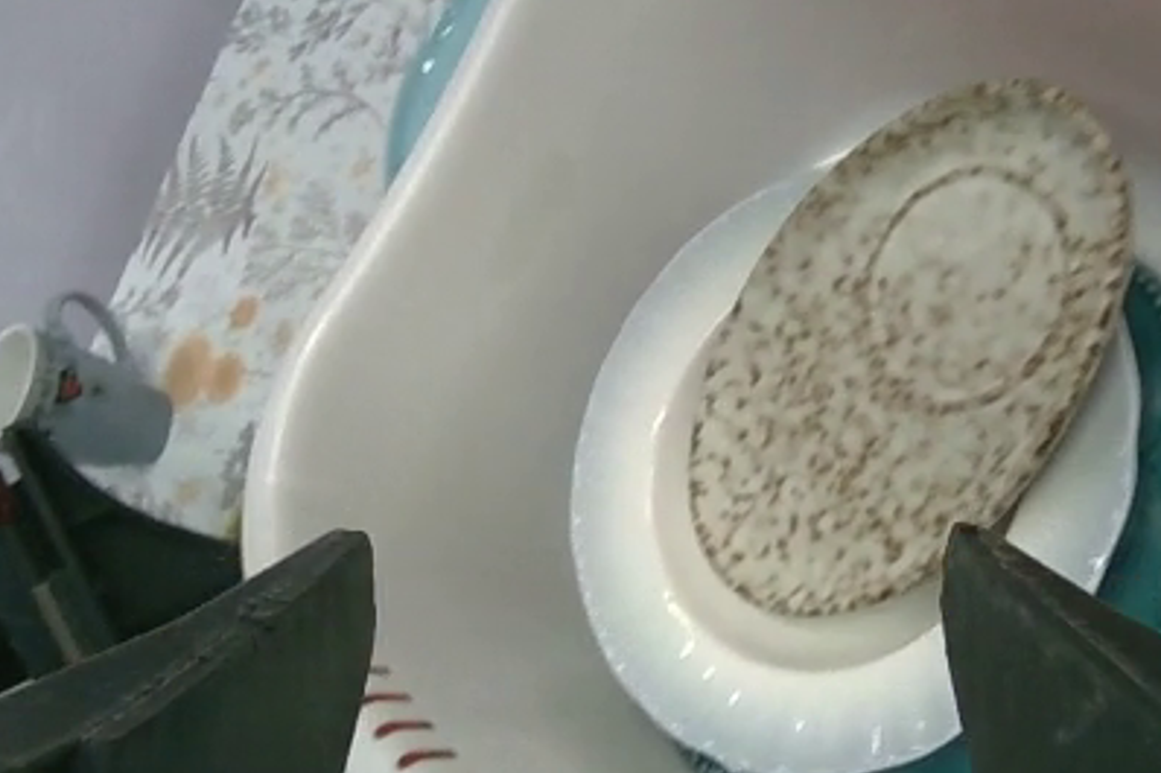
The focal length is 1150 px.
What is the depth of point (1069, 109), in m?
0.282
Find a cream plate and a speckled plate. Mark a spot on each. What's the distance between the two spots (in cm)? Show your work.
Cream plate: at (774, 698), depth ≈ 31.6 cm
Speckled plate: at (905, 357), depth ≈ 32.1 cm
Difference across the image ≈ 10.1 cm
Depth difference = 32.1 − 31.6 = 0.5 cm
Distance = √(difference across the image² + depth difference²) = √(10.1² + 0.5²) = 10.1 cm
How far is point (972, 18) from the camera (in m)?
0.327
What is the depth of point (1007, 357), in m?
0.298
